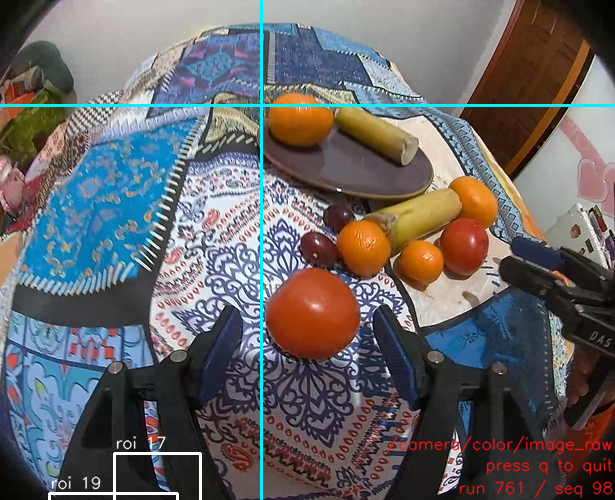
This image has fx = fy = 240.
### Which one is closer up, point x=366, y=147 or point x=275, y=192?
point x=275, y=192

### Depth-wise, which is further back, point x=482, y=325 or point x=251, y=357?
point x=482, y=325

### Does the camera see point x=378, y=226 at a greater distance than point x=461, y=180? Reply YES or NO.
NO

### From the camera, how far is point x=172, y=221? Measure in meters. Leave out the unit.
0.166

